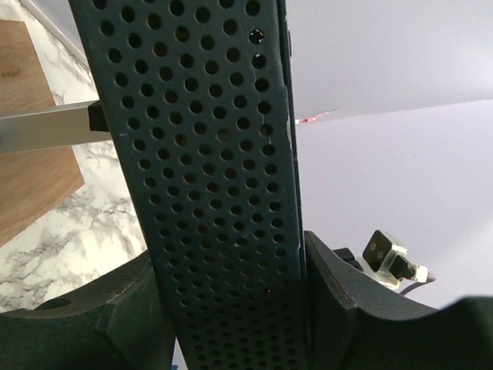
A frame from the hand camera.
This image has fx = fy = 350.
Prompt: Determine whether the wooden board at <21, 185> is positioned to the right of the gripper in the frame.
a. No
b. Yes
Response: a

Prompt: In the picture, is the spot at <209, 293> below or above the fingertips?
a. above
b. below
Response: b

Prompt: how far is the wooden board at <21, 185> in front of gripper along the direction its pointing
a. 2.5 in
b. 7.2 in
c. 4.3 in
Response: b

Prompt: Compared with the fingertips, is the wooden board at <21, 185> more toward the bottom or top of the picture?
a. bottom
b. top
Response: b

